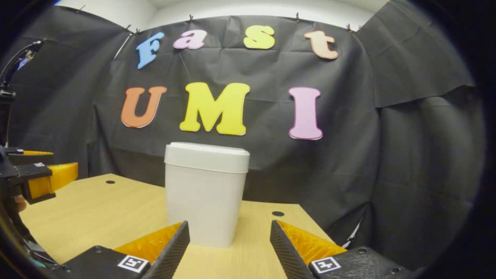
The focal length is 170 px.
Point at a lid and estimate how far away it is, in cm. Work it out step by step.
Location: (208, 157)
Endpoints: (165, 152), (248, 162)
Size in pixels = sqrt((248 - 165)^2 + (162 - 152)^2) = 84 px
Physical size ≈ 18.6 cm
Depth = focal length * physical size / size in pixels = 170 * 18.6 / 84 = 37.6 cm
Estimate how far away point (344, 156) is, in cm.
70.8
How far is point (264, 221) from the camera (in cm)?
57.5
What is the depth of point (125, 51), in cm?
87.5
